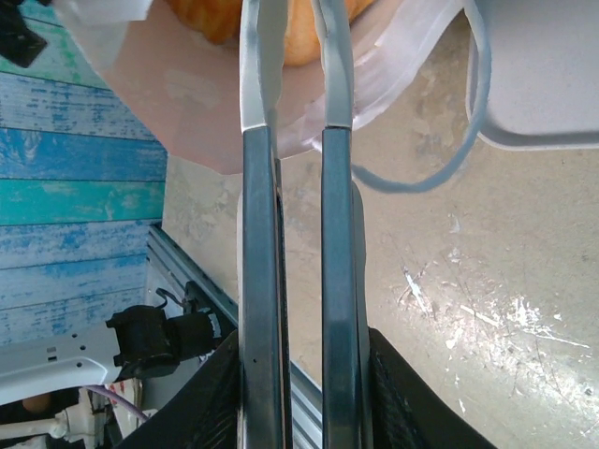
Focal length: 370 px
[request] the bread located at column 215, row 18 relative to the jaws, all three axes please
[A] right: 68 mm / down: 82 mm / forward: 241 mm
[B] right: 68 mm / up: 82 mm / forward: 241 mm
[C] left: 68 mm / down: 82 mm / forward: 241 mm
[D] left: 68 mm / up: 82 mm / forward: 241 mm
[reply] [D] left: 68 mm / up: 82 mm / forward: 241 mm
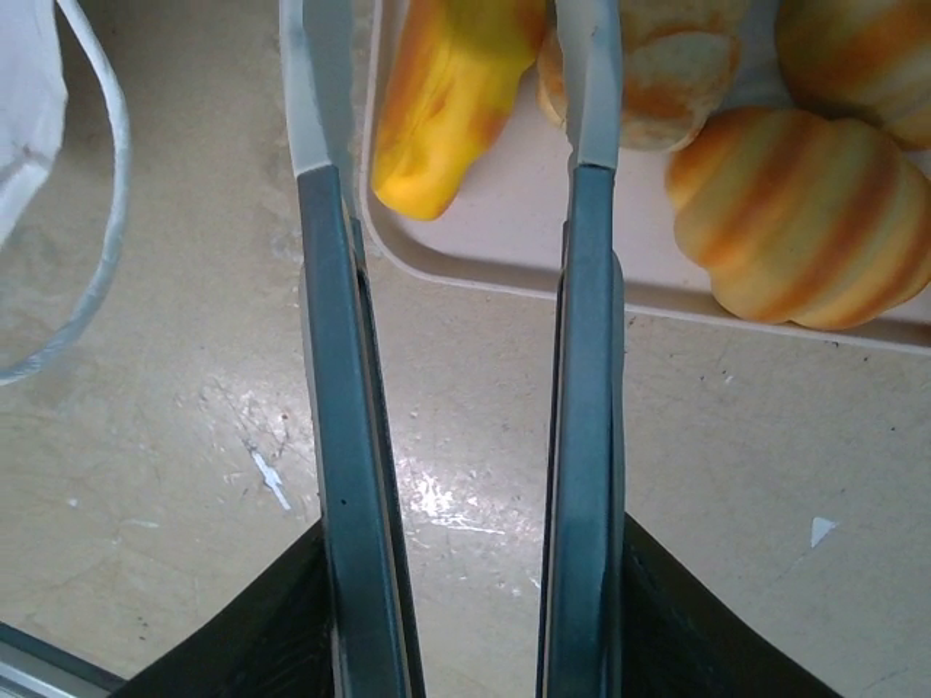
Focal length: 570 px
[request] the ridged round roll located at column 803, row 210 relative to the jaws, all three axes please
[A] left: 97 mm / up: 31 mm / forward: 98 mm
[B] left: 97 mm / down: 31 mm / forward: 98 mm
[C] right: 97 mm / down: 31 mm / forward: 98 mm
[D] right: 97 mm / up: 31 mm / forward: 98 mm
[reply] [D] right: 97 mm / up: 31 mm / forward: 98 mm
